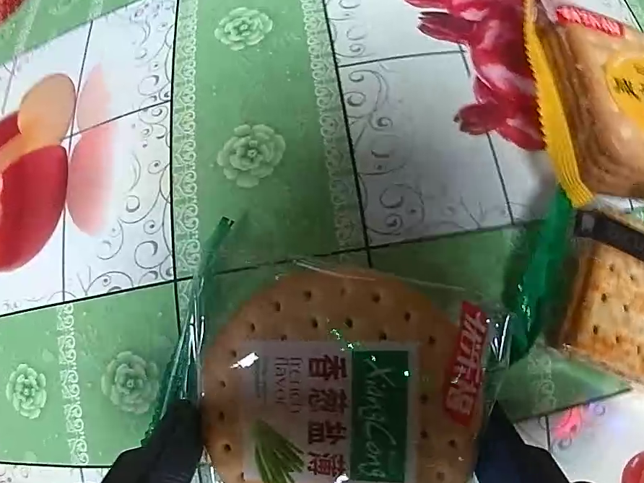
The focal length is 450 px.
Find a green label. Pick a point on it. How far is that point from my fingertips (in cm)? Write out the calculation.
Where the fingertips would meet: pixel (332, 405), depth ~ 13.1 cm
Green label: pixel (381, 417), depth ~ 9.8 cm
Forward = object depth - fingertip depth = 9.8 - 13.1 = -3.3 cm
Right of the fingertips ~ 1.1 cm
Down from the fingertips ~ -0.6 cm
Total distance = sqrt(forward**2 + right**2 + down**2) = sqrt((-3.3)**2 + 1.1**2 + (-0.6)**2) = 3.5 cm
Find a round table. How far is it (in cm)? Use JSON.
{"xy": [254, 52], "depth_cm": 14.1}
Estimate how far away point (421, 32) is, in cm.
13.7
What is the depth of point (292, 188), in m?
0.13
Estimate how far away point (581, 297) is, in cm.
10.1
